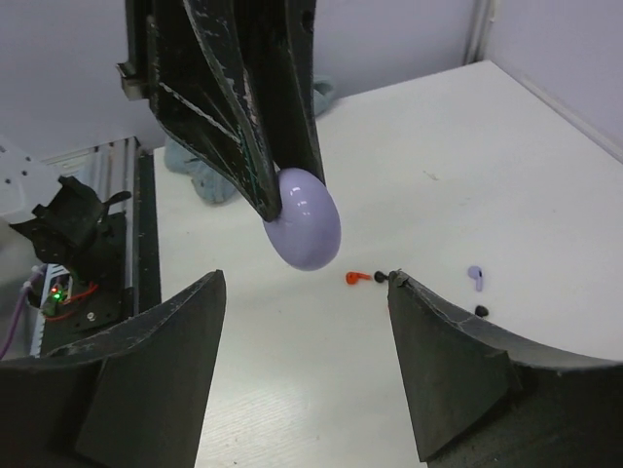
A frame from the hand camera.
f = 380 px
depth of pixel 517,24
69.1cm
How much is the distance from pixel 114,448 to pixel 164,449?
2.3cm
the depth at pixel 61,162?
71.9cm
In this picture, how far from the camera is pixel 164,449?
8.8cm
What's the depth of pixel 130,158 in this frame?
70.4cm
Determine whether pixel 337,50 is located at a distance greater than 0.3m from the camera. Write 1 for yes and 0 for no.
1
